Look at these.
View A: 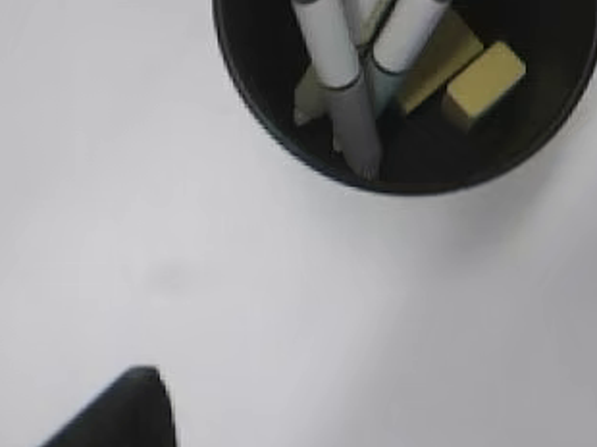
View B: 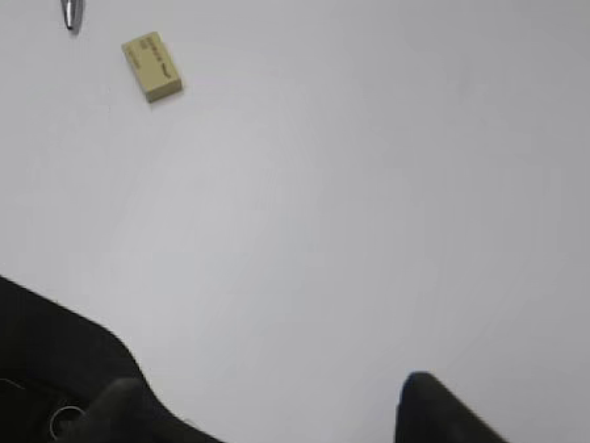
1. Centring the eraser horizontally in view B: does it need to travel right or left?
right
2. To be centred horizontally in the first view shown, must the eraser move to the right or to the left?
left
